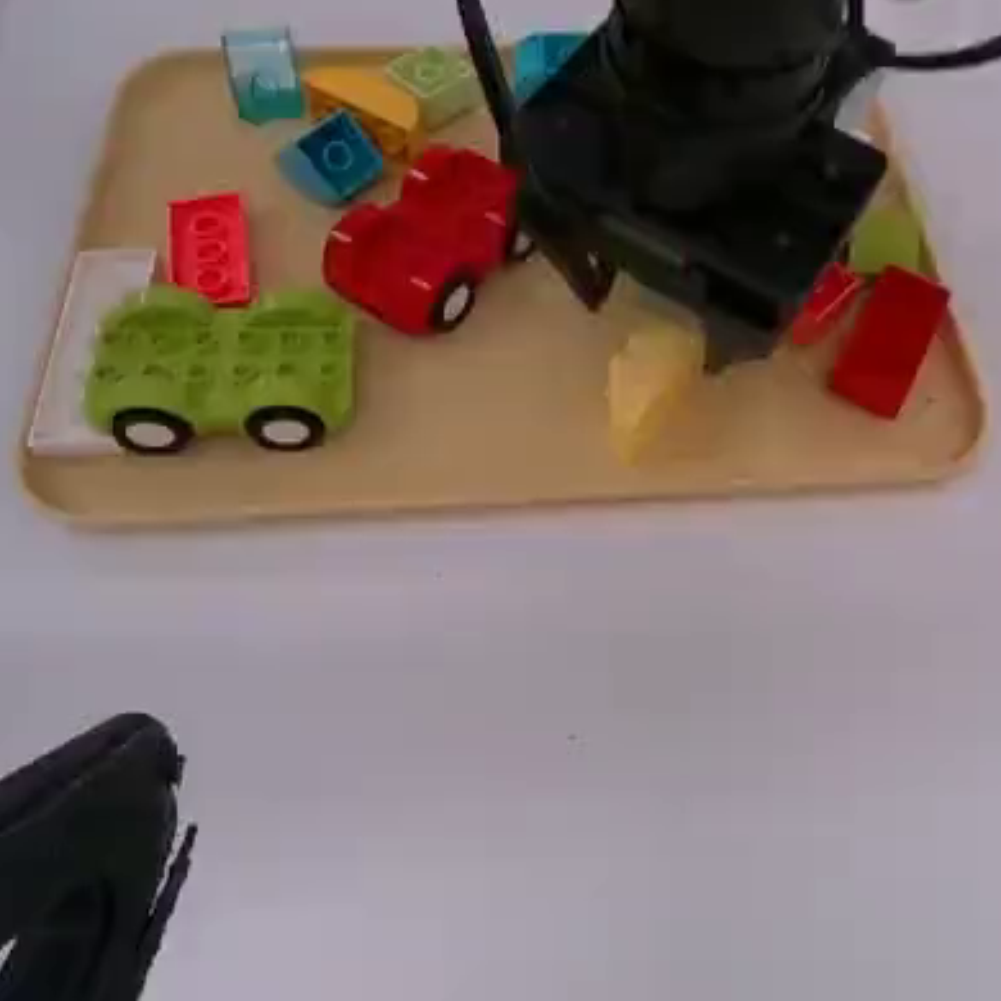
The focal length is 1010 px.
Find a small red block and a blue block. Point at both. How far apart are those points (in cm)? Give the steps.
Small red block: pixel (209, 250), depth ≈ 43.2 cm
Blue block: pixel (329, 157), depth ≈ 46.0 cm
Difference across the image ≈ 6.3 cm
Depth difference = 46.0 - 43.2 = 2.8 cm
Total distance = sqrt(difference across the image^2 + depth difference^2) = sqrt(6.3^2 + 2.8^2) = 6.9 cm
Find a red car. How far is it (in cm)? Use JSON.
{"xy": [432, 234], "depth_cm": 42.6}
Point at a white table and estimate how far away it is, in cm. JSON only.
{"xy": [676, 761], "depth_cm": 34.1}
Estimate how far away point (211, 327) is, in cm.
39.2
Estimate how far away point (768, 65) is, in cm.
23.9
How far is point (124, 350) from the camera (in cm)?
37.8
